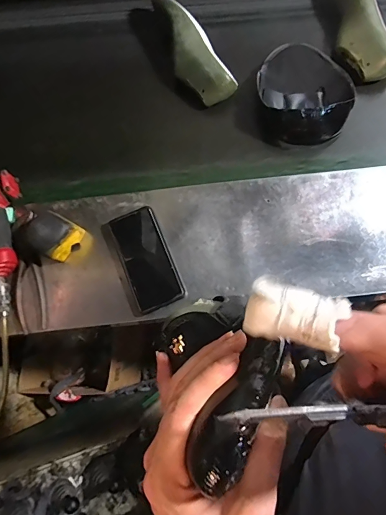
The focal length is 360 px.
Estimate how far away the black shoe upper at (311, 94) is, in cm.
71.9
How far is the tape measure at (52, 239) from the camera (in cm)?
58.6
